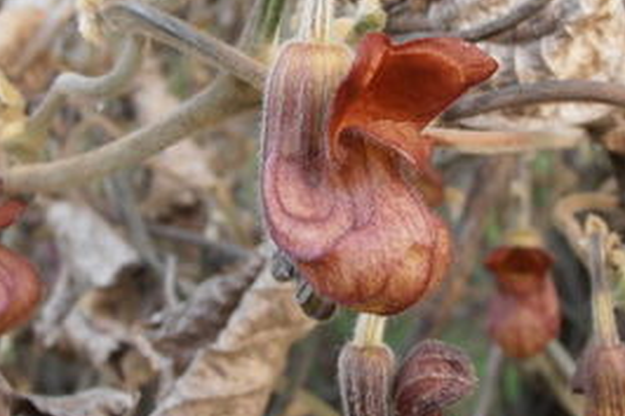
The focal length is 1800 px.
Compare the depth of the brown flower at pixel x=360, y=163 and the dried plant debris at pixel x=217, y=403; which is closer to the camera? The brown flower, by the look of it.
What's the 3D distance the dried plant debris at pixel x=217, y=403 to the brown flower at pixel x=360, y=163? 0.09 m or so.
